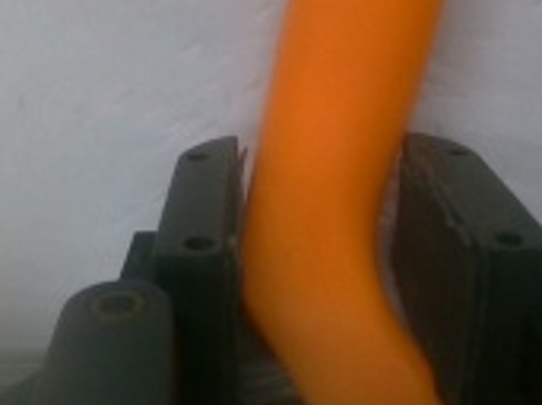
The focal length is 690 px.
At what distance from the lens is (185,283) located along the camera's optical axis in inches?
2.80

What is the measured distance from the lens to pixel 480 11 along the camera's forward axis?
11.9 cm

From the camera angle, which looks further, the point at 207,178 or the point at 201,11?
the point at 201,11

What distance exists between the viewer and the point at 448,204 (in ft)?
0.251

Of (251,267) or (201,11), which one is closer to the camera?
(251,267)

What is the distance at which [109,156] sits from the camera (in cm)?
11.6

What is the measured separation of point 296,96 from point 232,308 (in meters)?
0.029

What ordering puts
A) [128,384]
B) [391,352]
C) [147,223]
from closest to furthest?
1. [128,384]
2. [391,352]
3. [147,223]

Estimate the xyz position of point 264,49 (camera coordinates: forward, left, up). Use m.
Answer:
(0.120, 0.001, 0.027)

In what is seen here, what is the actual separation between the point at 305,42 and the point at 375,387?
4.3cm

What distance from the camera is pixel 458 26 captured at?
118 mm

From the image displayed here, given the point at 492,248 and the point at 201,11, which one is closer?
the point at 492,248

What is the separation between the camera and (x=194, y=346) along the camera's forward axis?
0.073 meters

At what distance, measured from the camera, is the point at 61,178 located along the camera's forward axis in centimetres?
11.6

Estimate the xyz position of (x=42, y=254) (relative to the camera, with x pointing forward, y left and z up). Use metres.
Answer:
(0.112, 0.037, -0.008)

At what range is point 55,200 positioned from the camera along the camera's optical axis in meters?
0.115

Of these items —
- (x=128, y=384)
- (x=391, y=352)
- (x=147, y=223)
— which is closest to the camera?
(x=128, y=384)

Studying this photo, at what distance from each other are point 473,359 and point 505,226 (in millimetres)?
14

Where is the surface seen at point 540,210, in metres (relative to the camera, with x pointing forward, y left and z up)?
(0.108, -0.042, -0.001)

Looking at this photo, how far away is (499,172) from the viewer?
110 mm
